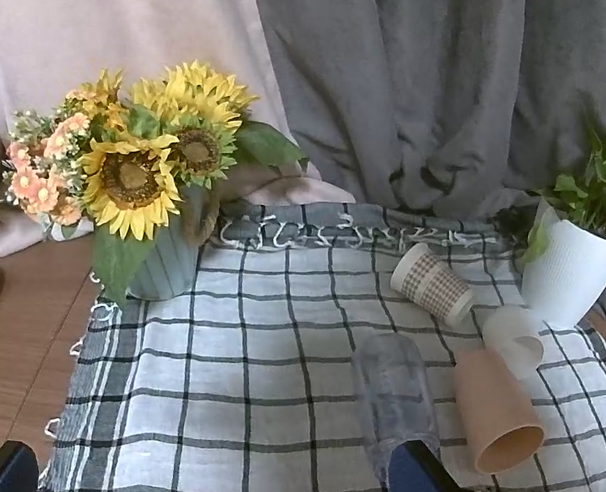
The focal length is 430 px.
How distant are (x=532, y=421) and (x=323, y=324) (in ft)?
0.839

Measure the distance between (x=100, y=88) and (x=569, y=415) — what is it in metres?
0.601

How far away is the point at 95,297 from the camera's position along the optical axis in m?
0.499

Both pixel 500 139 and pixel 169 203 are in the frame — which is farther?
pixel 500 139

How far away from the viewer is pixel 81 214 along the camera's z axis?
1.106ft

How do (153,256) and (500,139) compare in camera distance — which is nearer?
(153,256)

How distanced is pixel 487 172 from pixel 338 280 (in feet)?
0.863

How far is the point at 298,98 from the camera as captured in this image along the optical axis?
1.950 feet

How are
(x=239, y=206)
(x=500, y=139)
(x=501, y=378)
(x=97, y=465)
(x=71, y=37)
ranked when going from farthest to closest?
1. (x=239, y=206)
2. (x=500, y=139)
3. (x=71, y=37)
4. (x=501, y=378)
5. (x=97, y=465)

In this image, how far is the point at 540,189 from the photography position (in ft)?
2.052

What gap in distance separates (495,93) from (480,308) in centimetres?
27.3

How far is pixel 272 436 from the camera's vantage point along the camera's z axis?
0.353 m

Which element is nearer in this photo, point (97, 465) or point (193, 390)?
point (97, 465)

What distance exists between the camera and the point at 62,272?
54.1cm

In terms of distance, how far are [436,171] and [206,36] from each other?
36.2cm

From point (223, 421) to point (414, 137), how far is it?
1.436ft

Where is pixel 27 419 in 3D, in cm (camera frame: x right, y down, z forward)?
(-27.1, 16.8, 33.5)

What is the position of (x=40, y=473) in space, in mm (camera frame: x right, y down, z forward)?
(-230, 200, 289)

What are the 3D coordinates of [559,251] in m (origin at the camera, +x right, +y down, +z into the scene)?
(0.318, -0.008, 0.459)

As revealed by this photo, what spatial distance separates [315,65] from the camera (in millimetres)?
526

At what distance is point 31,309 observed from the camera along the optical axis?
0.473 m

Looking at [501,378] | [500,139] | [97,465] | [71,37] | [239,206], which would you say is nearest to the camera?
[97,465]

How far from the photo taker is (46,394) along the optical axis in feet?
1.195
